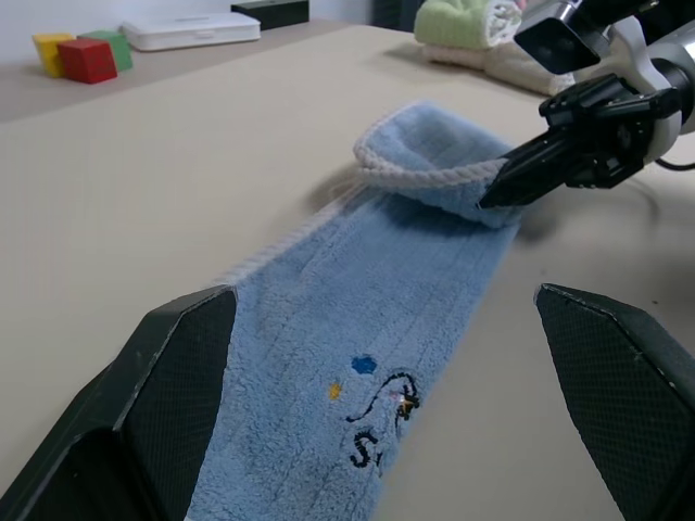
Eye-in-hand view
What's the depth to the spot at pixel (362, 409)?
16.6 centimetres
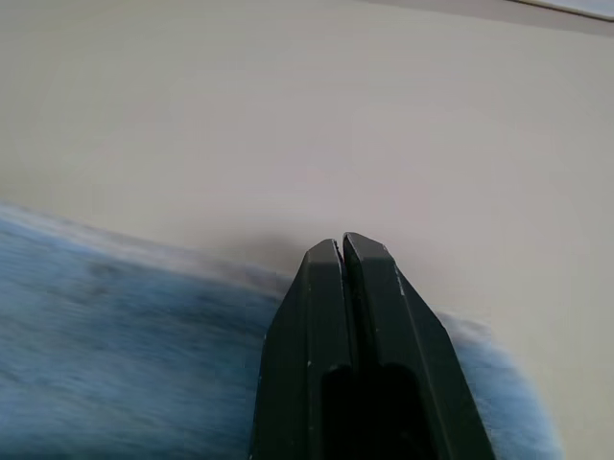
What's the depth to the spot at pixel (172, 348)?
9.0 centimetres
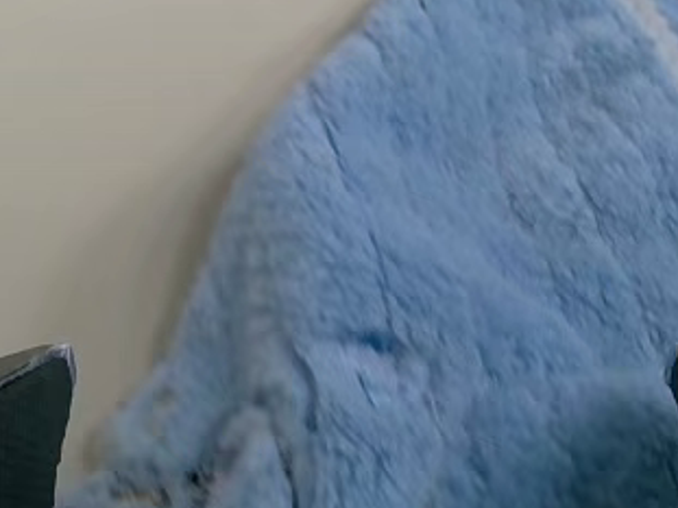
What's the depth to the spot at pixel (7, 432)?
7.7 centimetres
